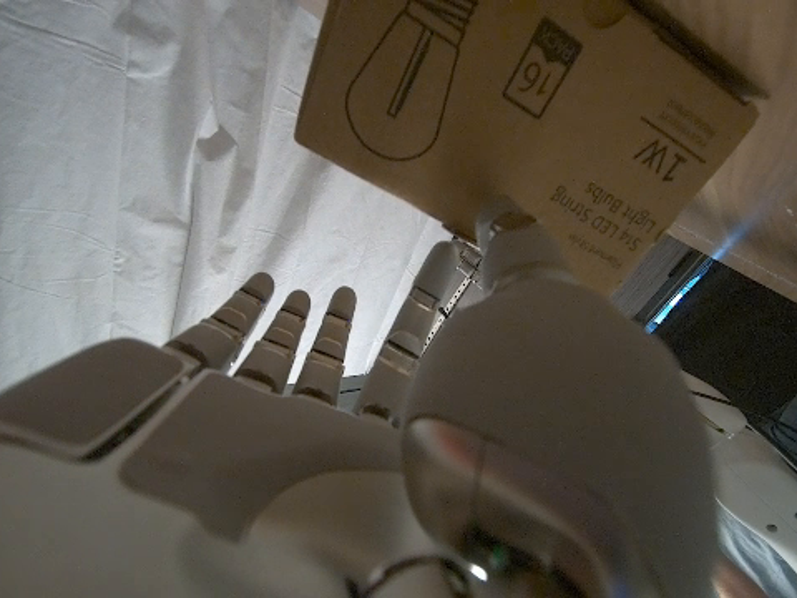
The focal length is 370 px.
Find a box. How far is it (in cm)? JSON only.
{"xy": [507, 100], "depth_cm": 12.9}
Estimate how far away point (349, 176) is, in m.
0.847
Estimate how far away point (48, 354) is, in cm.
70.5
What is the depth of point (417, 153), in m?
0.136
